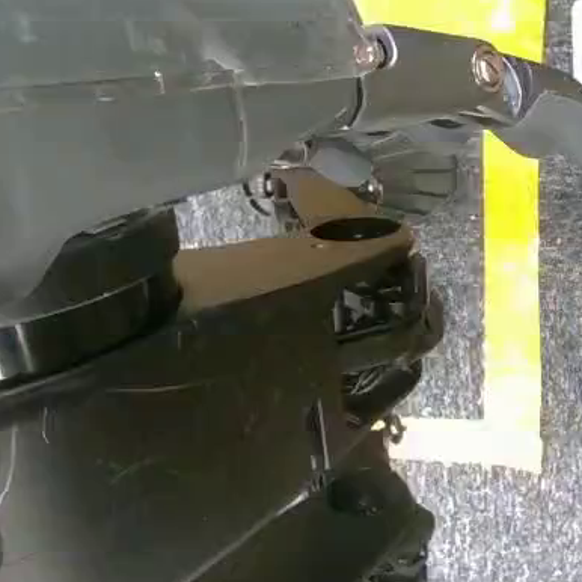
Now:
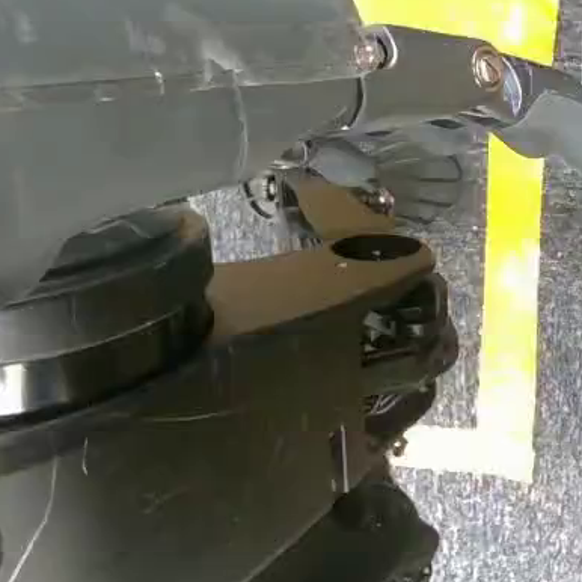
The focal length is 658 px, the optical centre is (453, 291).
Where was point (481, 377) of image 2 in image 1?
[486, 368]
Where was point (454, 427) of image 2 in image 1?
[461, 418]
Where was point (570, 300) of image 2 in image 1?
[572, 287]
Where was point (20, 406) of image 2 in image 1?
out of view
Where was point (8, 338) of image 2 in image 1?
out of view
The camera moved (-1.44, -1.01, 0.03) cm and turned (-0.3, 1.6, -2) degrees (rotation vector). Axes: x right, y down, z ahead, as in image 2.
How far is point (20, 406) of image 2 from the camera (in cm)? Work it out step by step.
Match in image 1: out of view, so can't triangulate
Depth by eye ≈ 14.8 cm
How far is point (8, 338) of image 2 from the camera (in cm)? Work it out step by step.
Match in image 1: out of view, so can't triangulate
Depth by eye ≈ 14.3 cm
